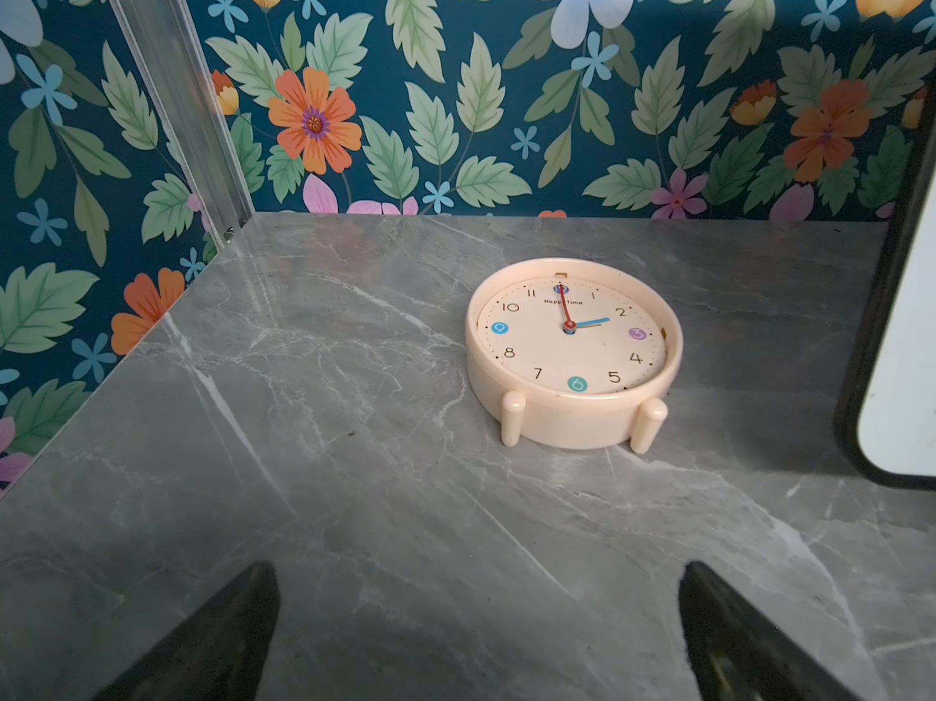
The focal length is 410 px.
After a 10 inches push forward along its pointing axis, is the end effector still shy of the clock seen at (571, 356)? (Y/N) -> N
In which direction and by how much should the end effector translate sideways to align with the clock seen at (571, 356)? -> 1.9 inches right
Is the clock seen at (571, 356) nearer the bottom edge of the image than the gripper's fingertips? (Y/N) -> N
